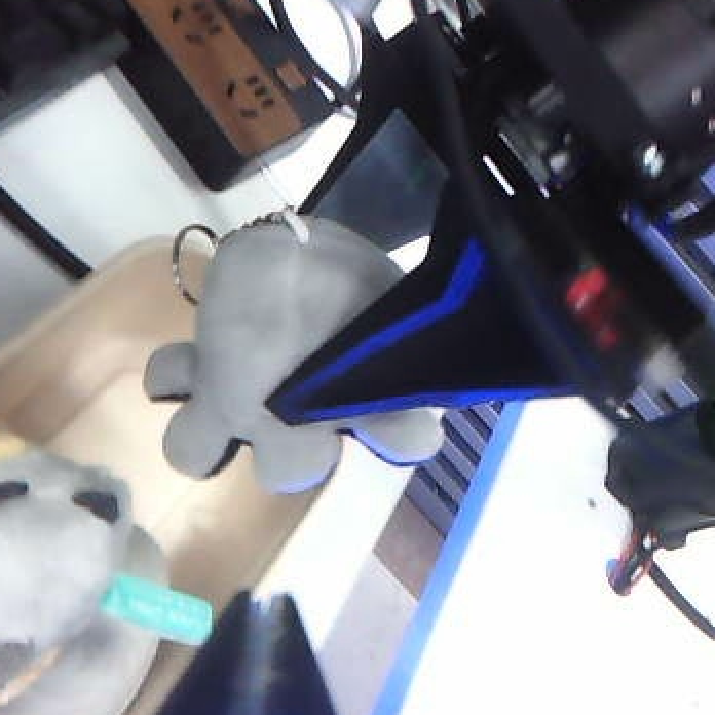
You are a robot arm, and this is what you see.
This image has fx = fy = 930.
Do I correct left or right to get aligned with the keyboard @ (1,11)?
Left
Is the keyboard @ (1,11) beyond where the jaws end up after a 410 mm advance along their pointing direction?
No
